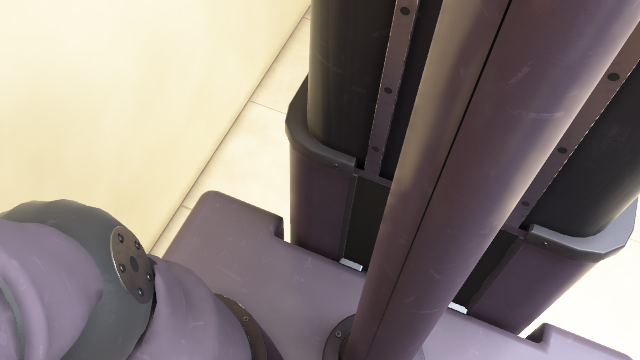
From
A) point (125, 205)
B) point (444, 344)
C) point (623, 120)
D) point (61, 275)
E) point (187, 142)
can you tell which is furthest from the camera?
point (187, 142)

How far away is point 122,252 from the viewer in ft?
1.082

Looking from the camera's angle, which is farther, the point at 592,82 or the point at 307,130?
the point at 307,130

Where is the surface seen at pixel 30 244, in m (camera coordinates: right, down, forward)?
(-0.133, 0.030, 0.261)

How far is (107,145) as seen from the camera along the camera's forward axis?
108.9 cm

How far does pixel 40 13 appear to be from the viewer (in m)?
0.807

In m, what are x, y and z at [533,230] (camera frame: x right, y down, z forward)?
(0.146, 0.034, 0.389)

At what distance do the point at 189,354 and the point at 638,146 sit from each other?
0.292m

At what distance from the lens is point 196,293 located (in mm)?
402

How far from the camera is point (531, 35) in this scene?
0.464 feet

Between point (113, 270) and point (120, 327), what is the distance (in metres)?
0.032

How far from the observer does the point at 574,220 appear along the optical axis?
37.1 centimetres

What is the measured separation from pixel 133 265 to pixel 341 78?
0.554ft

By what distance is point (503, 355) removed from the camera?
50.5 centimetres

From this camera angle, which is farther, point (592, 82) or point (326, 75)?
point (326, 75)

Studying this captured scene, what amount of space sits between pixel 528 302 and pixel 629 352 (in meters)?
1.091

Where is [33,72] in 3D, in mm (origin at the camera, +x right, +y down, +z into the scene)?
(-420, -158, 835)

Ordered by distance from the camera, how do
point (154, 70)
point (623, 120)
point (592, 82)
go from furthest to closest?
1. point (154, 70)
2. point (623, 120)
3. point (592, 82)

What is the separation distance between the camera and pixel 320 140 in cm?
41.8

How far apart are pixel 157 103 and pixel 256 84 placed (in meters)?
0.564

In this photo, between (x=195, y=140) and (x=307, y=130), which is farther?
(x=195, y=140)

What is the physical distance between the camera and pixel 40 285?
9.75 inches

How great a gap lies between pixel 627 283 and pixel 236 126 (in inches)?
44.50
